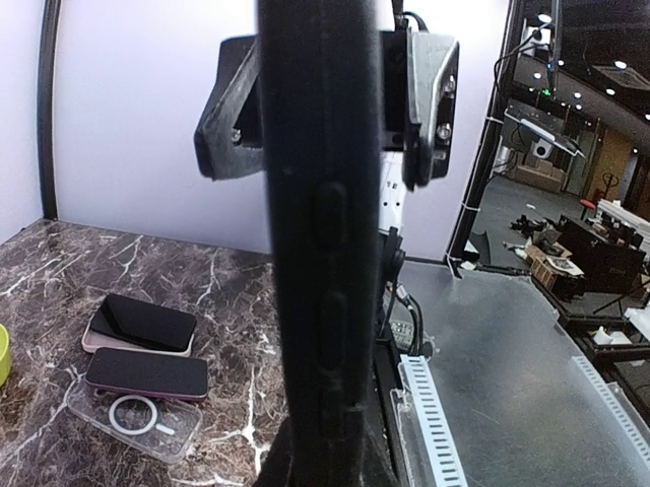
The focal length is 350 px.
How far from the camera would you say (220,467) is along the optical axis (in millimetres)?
286

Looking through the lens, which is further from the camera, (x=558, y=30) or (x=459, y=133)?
(x=459, y=133)

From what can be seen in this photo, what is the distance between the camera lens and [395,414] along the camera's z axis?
38.1 centimetres

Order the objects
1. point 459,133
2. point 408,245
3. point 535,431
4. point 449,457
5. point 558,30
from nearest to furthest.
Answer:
point 449,457 → point 535,431 → point 558,30 → point 459,133 → point 408,245

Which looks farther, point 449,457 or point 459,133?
point 459,133

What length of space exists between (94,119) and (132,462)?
708mm

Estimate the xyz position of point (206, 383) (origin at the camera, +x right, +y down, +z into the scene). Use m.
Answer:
(-0.127, 0.159, 0.368)

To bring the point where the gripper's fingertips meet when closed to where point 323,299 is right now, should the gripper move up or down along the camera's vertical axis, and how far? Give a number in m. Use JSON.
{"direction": "up", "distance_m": 0.046}

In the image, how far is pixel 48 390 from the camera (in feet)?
0.985

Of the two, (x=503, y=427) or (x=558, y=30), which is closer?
(x=503, y=427)

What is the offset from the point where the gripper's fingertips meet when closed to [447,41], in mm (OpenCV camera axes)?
(52, -139, 28)

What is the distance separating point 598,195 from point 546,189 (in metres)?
0.999

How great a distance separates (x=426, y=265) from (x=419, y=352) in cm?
32.2

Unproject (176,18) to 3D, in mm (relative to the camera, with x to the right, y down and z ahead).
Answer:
(-285, -459, 563)

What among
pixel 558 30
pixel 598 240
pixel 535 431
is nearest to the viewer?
pixel 535 431

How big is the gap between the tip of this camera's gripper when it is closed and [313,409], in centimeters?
4.6

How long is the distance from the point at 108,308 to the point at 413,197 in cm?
62.3

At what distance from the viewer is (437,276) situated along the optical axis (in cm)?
73.9

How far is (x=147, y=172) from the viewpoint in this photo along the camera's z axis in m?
0.705

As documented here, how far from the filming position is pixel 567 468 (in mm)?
303

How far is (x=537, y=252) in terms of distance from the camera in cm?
285.3

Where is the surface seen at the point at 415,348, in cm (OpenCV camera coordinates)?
(15.1, 15.8, 50.3)

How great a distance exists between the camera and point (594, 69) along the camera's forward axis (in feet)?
11.463

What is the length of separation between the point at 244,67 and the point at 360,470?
0.133 m

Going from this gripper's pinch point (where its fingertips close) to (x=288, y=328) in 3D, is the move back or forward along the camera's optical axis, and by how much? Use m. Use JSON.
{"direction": "back", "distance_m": 0.042}

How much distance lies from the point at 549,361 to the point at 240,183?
70.5 cm

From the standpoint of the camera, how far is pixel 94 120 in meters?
0.648
